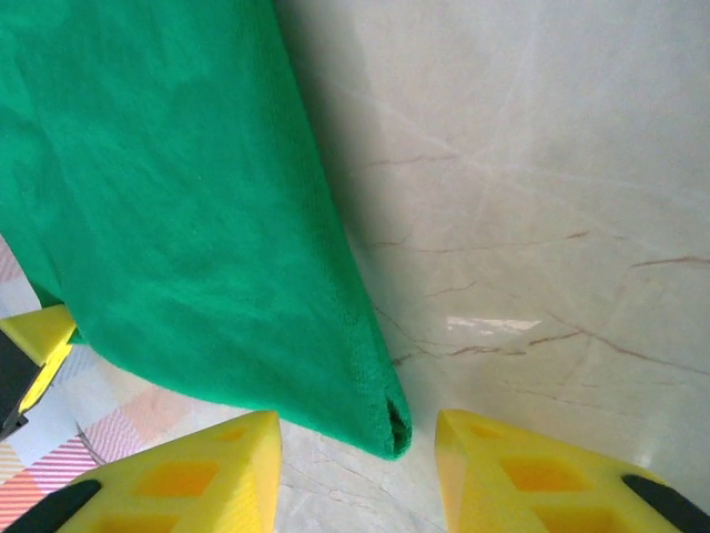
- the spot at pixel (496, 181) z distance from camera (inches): 3
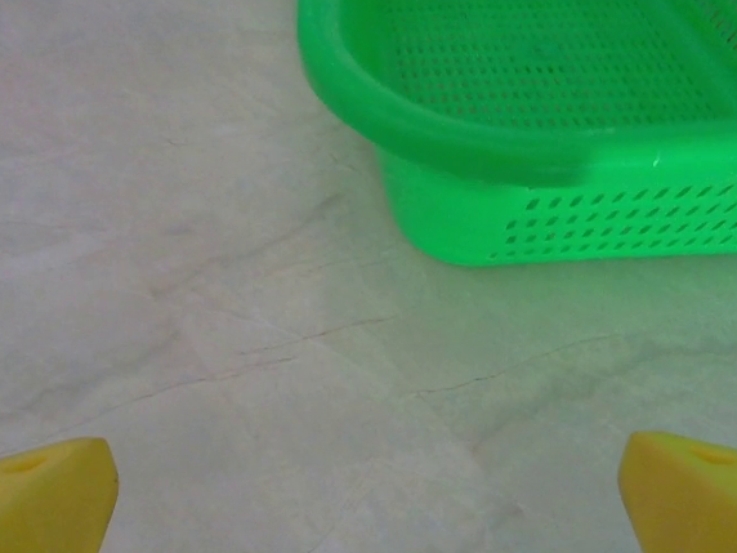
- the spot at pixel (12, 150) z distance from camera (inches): 10
